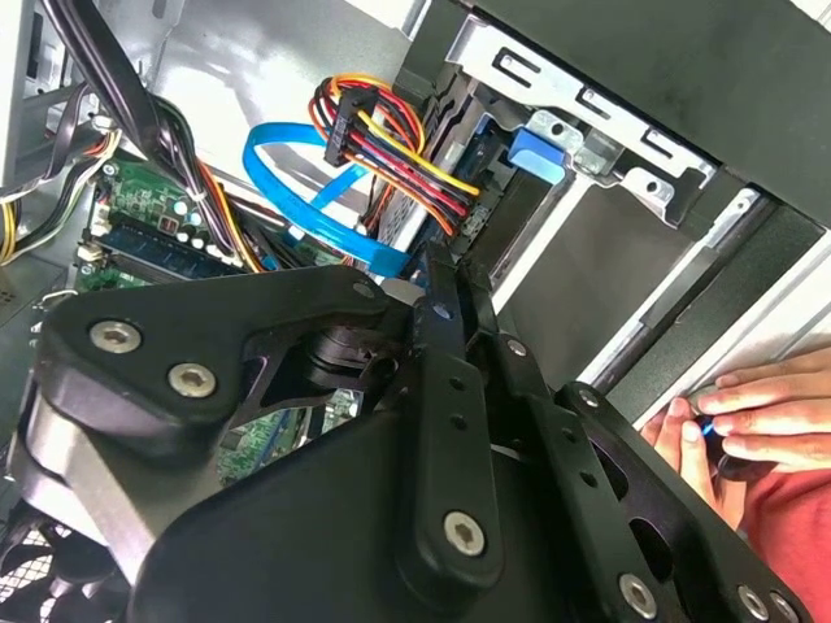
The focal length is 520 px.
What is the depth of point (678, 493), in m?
0.096
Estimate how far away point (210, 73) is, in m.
0.283
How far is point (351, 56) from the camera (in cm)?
28.0
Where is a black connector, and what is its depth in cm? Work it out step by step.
Location: (356, 100)
Opposite edges: (332, 165), (363, 89)
Size in the image = √((363 − 332)² + (165 − 89)²) = 82 px
True size ≈ 2.5 cm
Depth = focal length × true size ÷ size in the image = 520 × 2.5 ÷ 82 = 15.9 cm
